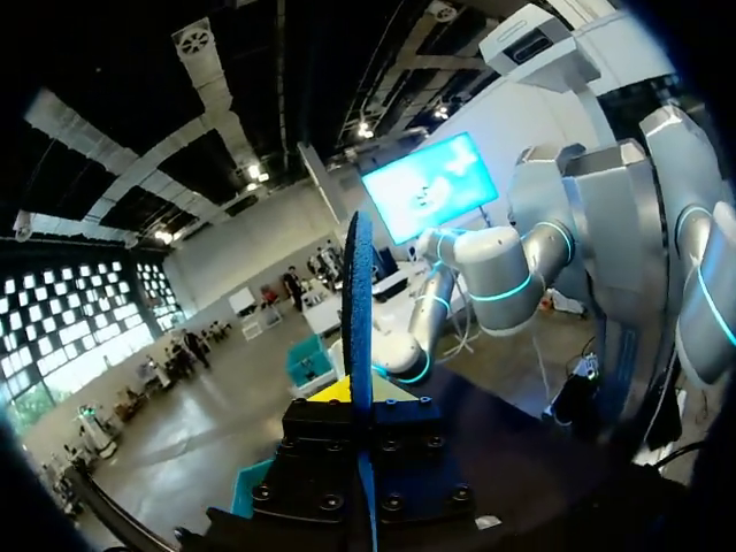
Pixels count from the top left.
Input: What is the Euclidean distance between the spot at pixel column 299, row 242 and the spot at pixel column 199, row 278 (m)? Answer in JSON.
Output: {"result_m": 4.25}
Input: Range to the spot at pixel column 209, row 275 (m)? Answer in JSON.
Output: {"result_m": 7.77}
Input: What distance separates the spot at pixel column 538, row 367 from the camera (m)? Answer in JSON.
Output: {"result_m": 1.40}
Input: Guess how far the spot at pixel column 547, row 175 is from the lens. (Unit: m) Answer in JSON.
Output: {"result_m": 0.37}
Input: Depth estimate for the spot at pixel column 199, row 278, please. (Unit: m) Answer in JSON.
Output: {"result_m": 7.69}
